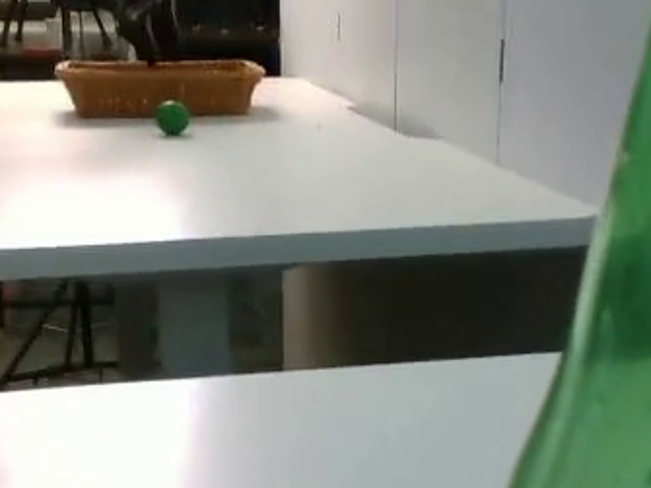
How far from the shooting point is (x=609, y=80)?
3.235ft

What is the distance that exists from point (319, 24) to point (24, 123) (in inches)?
24.47

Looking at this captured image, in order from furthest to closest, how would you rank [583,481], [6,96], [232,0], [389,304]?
[232,0], [6,96], [389,304], [583,481]

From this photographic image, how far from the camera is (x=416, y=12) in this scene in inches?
58.83

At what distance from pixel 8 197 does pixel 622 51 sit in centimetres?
56.4

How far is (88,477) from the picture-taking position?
1.662 feet

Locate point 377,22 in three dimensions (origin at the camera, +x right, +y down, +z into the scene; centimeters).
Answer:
(7.3, -30.8, 167.9)

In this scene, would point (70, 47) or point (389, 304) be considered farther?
point (70, 47)

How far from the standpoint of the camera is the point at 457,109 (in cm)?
135.9

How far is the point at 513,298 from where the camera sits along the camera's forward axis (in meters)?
1.085

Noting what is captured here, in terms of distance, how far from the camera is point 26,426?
0.562 m

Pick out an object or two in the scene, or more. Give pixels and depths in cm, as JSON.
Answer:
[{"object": "wicker basket", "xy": [158, 84], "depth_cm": 168.6}]

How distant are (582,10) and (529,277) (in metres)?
0.233

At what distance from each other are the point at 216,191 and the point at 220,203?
0.214 feet

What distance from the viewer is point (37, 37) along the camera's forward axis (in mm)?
3708

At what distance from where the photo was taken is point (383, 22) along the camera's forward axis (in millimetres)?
1645

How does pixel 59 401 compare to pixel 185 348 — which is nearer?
pixel 59 401

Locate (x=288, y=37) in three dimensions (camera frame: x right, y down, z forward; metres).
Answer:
(-0.072, -0.400, 2.344)
